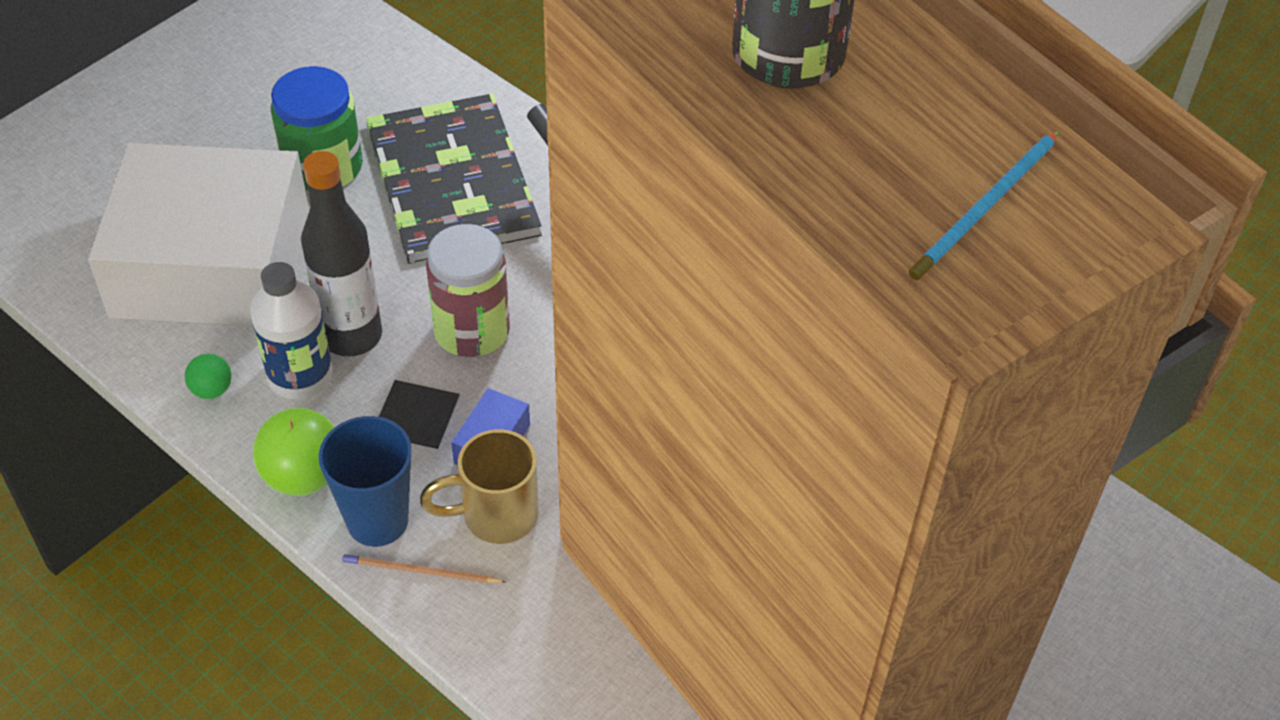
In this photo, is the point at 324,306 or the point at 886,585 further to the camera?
the point at 324,306

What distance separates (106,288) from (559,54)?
29.43 inches

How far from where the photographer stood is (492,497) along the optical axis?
1428 millimetres

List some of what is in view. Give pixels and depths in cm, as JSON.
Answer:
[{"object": "box", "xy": [196, 231], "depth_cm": 159.3}, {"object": "book", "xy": [451, 173], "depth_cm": 174.6}]

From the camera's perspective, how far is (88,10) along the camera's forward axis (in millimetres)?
1814

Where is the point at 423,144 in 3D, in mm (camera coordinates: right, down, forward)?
(-228, -227, 1772)

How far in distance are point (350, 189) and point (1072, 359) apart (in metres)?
1.03

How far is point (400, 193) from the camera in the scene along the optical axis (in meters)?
1.73

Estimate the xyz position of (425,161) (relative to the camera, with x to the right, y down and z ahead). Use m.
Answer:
(-0.224, -0.208, 1.757)

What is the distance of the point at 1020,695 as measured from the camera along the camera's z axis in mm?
1404

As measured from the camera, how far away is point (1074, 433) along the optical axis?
0.96 m

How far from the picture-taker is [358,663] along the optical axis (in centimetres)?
224.5

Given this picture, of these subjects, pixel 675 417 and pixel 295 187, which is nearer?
pixel 675 417

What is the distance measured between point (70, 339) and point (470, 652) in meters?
0.53

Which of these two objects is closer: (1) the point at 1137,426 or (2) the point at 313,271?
(1) the point at 1137,426

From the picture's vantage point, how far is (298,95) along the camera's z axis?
1.68 metres

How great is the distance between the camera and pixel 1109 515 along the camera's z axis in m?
1.52

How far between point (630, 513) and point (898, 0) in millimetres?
473
